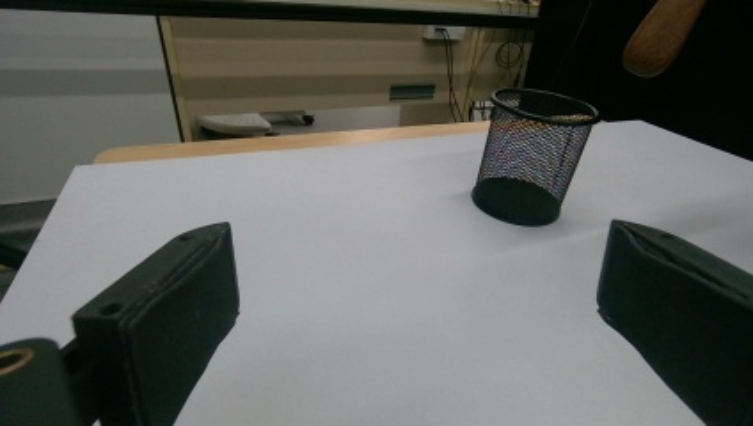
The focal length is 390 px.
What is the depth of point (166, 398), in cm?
6.4
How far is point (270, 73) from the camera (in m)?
1.369
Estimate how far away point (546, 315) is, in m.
0.245
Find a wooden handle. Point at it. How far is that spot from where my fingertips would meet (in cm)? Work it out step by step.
Where the fingertips would meet: pixel (412, 235), depth ~ 11.2 cm
Wooden handle: pixel (657, 39), depth ~ 25.1 cm
Ahead = object depth - fingertip depth = 25.1 - 11.2 = 13.9 cm
Right of the fingertips ~ 17.5 cm
Down from the fingertips ~ -12.0 cm
Distance = sqrt(ahead**2 + right**2 + down**2) = sqrt(13.9**2 + 17.5**2 + (-12.0)**2) = 25.4 cm
